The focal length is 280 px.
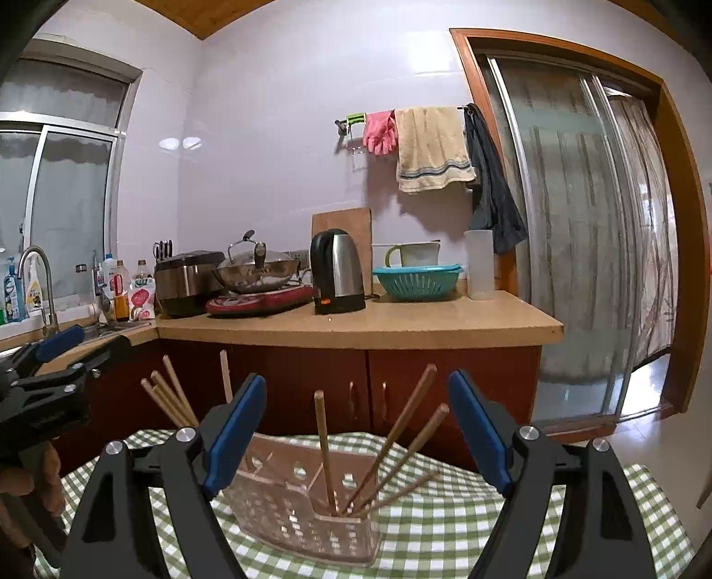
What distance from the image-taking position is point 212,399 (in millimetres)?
728

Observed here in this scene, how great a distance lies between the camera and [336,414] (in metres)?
0.611

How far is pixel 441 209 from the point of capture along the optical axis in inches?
40.46

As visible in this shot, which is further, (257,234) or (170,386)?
(257,234)

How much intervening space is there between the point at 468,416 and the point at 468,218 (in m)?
1.040

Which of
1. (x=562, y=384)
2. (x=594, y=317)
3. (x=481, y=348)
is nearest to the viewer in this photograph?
(x=481, y=348)

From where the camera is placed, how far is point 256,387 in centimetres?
10.4

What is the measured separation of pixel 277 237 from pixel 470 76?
1163 millimetres

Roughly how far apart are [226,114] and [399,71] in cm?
99.0

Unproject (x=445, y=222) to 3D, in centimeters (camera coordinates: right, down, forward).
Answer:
(34.6, -26.1, 102.7)

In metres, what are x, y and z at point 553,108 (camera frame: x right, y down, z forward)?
(1.072, -1.007, 0.996)

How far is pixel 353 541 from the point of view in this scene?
191 millimetres

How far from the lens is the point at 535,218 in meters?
0.993

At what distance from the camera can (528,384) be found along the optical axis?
482mm

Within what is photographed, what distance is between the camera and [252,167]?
1.247m

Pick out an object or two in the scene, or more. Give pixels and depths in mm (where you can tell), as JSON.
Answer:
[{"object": "counter", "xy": [354, 324], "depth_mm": 615}, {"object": "perforated plastic holder", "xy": [304, 516], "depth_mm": 193}, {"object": "green checked tablecloth", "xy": [446, 543]}]

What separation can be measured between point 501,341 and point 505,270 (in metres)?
0.574

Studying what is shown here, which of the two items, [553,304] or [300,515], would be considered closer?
[300,515]
